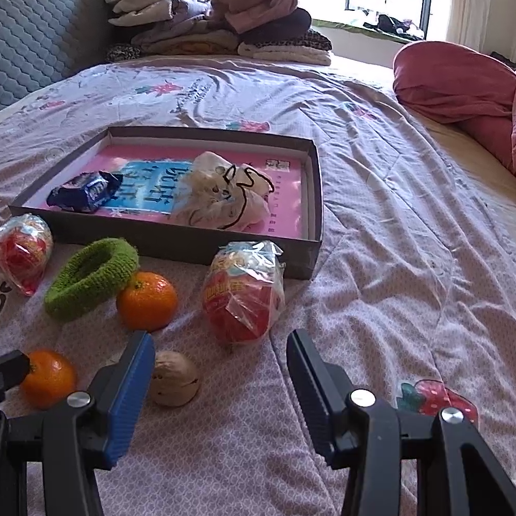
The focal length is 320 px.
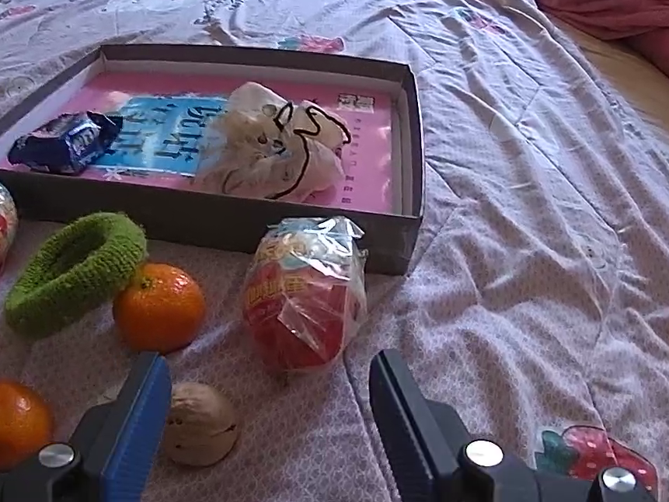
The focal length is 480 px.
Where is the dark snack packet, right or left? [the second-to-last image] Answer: left
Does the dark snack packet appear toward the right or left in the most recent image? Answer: left
